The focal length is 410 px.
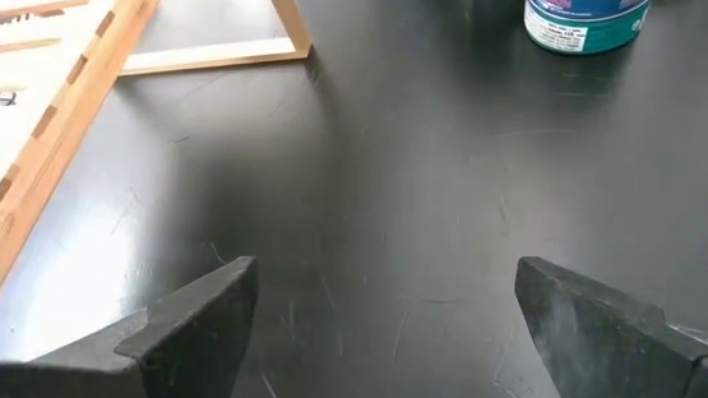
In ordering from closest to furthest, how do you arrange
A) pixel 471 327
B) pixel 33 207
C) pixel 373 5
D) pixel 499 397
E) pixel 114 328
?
pixel 114 328 < pixel 33 207 < pixel 499 397 < pixel 471 327 < pixel 373 5

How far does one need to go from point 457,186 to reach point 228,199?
0.177 metres

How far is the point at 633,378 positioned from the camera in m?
0.069

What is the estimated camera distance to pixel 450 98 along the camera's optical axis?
319 mm

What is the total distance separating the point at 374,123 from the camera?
12.88 inches

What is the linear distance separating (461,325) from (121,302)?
24.8 cm

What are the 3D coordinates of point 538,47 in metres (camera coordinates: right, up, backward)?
(0.144, 0.118, -0.321)

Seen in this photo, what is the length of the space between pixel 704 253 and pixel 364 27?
308 mm

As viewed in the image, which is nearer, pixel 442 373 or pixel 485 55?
pixel 442 373

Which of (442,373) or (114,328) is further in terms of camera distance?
(442,373)

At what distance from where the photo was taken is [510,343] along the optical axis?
0.227 m

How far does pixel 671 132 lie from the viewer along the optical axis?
0.854ft

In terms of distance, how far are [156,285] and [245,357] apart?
0.323ft

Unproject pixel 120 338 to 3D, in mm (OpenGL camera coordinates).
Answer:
(-36, -21, -62)

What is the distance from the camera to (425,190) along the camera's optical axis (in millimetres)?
287

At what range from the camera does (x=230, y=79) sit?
1.313 feet

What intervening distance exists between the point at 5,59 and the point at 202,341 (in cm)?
18.9

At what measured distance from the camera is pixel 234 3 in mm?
461

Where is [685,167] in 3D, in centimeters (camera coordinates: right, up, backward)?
(20.0, 1.9, -24.8)

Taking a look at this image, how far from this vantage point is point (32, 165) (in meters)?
0.150

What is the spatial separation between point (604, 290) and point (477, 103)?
9.72 inches

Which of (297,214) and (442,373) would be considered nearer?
(442,373)

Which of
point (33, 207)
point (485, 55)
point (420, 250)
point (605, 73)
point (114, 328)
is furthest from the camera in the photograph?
point (485, 55)
